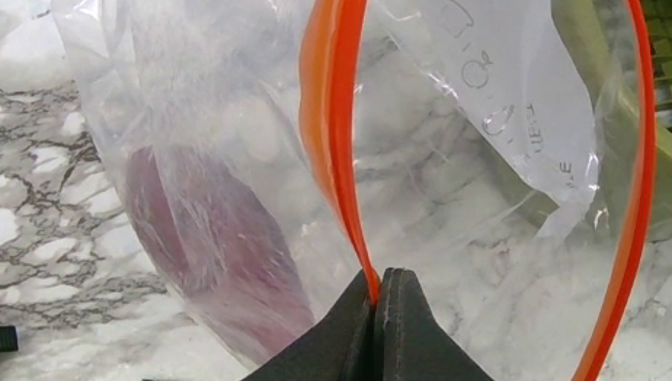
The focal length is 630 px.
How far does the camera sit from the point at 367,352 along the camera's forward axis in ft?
0.339

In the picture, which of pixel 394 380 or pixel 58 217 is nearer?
pixel 394 380

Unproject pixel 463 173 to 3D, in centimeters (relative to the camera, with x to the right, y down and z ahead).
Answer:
(7.9, -1.0, 38.2)

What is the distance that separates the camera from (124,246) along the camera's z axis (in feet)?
1.154

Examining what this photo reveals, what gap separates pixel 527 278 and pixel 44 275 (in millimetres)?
265

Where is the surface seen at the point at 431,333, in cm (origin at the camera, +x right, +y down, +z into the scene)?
(1.6, 2.3, 10.2)

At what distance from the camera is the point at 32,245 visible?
349 mm

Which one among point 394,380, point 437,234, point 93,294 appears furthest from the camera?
point 437,234

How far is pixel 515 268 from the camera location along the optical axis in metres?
0.366

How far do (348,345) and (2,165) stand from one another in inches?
12.61

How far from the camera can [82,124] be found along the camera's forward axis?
370 millimetres

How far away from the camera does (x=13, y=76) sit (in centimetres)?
37.7

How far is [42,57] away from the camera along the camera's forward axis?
38.2cm

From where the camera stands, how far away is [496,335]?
0.353m

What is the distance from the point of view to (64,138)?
0.368 meters

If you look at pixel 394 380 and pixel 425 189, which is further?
pixel 425 189

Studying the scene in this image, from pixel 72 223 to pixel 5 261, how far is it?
0.119ft

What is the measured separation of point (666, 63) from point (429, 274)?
0.214 metres

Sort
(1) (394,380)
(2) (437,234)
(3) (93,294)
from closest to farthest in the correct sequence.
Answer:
(1) (394,380)
(3) (93,294)
(2) (437,234)

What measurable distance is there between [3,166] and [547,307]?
31.3 centimetres

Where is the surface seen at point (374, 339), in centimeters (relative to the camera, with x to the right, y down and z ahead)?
(0.7, 2.6, 10.8)

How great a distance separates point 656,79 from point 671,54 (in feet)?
0.083
